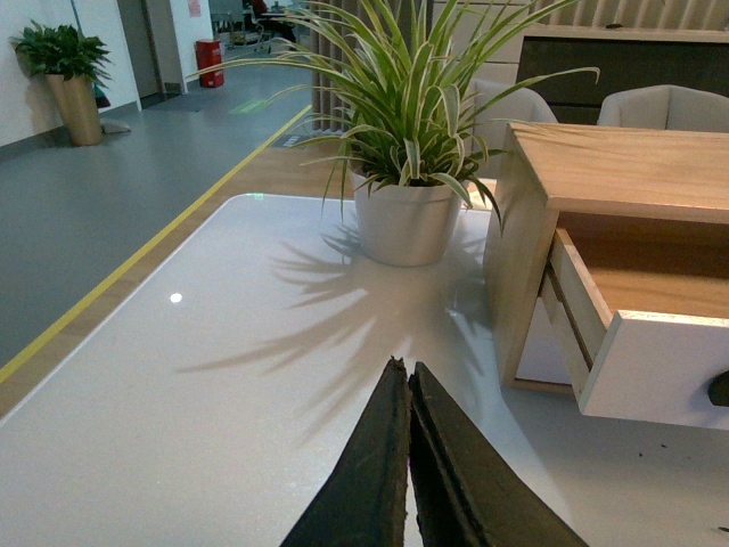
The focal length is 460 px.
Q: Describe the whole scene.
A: A white table in an indoor space holds a leafy plant in a pale pot and, to its right, a light wooden cabinet with a drawer pulled open. Dark gripper fingers reach in from the bottom edge. Behind the table are pale chairs, a grey floor with a yellow line, and another potted plant near a wall on the left.
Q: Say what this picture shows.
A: A dark gripper points over a white tabletop that holds a potted plant with striped leaves and a small wooden cabinet with an open drawer.
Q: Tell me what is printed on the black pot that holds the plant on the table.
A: The pot on the table is whitish, not black, and no print is visible on it.
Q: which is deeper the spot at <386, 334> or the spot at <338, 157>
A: the spot at <338, 157>
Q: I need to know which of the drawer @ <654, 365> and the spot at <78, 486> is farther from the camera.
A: the spot at <78, 486>
